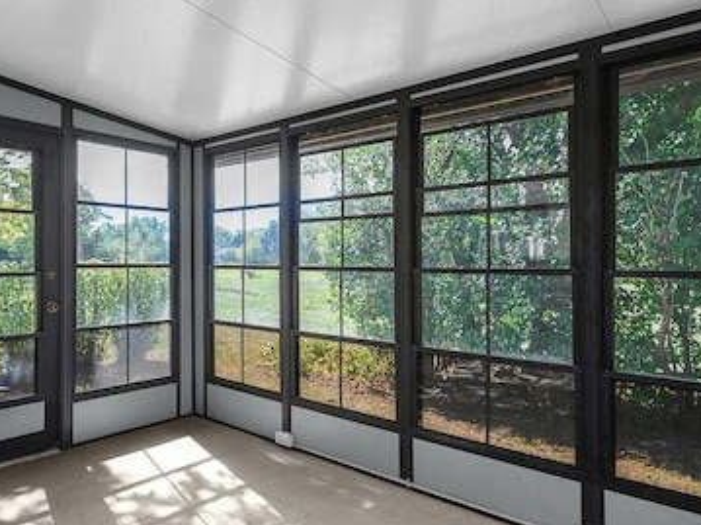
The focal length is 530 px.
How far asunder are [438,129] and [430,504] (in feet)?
7.22

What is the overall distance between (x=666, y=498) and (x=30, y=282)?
151 inches

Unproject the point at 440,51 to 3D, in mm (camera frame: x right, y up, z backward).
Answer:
(440, 1115, -2966)

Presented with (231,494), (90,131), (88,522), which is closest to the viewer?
(88,522)

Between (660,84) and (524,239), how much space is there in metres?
0.91

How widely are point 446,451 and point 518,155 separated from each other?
5.69 feet

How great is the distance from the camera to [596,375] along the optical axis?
2.89 meters

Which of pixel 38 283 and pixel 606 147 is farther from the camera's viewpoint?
pixel 38 283

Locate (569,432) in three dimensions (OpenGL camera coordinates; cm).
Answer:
(106, -86, -299)

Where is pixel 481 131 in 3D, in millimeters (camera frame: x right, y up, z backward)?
(702, 746, -3250)

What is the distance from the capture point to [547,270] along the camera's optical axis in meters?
3.03

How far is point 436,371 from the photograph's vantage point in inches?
134

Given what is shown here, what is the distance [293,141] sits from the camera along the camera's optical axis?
408cm

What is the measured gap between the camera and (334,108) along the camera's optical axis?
12.5ft

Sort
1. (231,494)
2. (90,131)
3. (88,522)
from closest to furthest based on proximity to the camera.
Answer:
1. (88,522)
2. (231,494)
3. (90,131)

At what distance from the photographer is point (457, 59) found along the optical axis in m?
3.08

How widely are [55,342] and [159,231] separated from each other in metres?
1.27

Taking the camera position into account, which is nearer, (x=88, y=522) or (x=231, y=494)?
(x=88, y=522)

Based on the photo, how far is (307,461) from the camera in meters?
3.73

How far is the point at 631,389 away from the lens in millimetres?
2863

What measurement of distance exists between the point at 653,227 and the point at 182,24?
2467 millimetres

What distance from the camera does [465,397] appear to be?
3300 millimetres

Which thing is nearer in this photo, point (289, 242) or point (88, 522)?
point (88, 522)
